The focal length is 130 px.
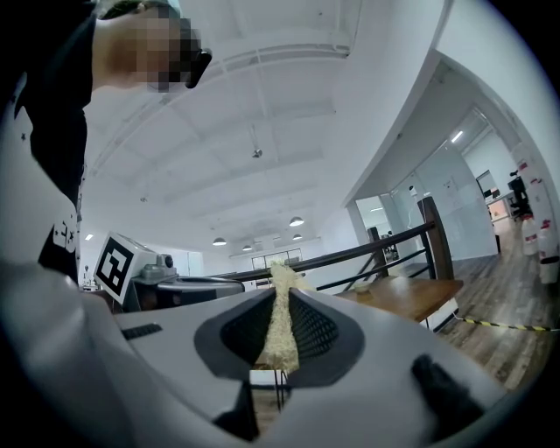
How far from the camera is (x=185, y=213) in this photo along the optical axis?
4.537 meters

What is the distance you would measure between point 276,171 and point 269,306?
13.220 ft

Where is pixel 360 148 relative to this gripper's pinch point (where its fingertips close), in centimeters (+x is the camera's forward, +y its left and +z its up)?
(179.2, -131.5, 135.0)

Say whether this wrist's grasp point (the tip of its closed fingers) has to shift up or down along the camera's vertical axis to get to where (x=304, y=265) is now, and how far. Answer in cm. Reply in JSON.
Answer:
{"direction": "down", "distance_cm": 27.3}

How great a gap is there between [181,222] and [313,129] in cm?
553.0

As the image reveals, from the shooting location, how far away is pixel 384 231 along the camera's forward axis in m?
3.556

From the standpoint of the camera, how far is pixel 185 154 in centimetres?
244.4

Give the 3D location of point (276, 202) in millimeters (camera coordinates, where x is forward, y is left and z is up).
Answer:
(5199, 277, 842)

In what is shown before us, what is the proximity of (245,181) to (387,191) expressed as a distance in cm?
458.7

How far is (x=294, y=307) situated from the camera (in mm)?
98

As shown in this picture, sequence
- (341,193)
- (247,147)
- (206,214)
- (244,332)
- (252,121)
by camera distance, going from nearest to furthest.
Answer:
(244,332), (252,121), (247,147), (341,193), (206,214)

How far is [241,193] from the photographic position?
435.0 cm

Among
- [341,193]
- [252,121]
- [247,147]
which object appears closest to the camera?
[252,121]

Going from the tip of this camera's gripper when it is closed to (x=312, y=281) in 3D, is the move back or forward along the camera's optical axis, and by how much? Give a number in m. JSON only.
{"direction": "forward", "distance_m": 2.240}

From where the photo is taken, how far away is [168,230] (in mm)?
3815

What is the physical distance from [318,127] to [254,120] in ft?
4.778

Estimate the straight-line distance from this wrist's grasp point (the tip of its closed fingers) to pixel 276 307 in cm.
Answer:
1.9

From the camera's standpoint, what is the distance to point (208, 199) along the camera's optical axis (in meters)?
4.142

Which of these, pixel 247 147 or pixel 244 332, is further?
pixel 247 147

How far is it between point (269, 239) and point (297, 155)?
175.04 inches

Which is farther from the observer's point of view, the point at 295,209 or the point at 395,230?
the point at 295,209

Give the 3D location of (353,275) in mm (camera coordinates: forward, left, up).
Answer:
(2287, -1339, -999)

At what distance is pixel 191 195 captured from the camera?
376.5cm

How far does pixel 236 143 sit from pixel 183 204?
10.196 ft

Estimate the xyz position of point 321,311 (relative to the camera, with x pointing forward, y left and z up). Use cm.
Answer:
(7.0, -2.3, -5.3)

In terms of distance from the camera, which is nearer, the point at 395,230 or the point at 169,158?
the point at 169,158

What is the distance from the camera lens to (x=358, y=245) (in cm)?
334.7
